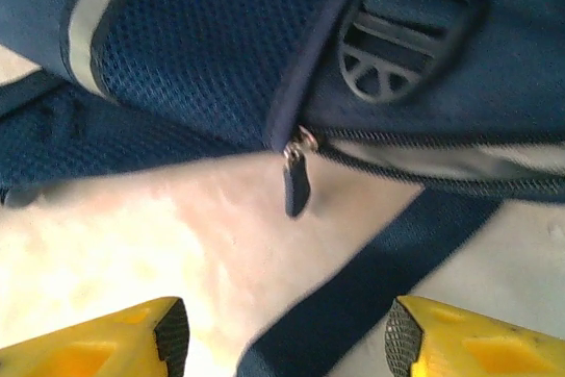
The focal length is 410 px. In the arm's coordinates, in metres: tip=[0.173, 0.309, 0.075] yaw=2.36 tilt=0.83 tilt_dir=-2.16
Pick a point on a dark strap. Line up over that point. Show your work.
Dark strap: pixel (371, 283)
Where the gripper would land: (324, 316)
Gap right in the picture ≈ 0.018 m
Gap up in the picture ≈ 0.011 m
Picture right, in the arm's axes = (cos(yaw), sin(yaw)) = (cos(2.36), sin(2.36)) = (-0.710, 0.704)
Picture up, in the arm's axes = (-sin(yaw), cos(yaw)) = (-0.704, -0.710)
Move = gap right · picture right + gap up · picture up = 0.018 · (-0.710, 0.704) + 0.011 · (-0.704, -0.710) = (-0.021, 0.005) m
New position = tip + move = (0.173, 0.309) + (-0.021, 0.005) = (0.152, 0.314) m
Length of the move = √((-0.021)² + 0.005²) = 0.022 m
Lined up before the move (within 0.02 m)? 0.022 ≥ 0.02, so no
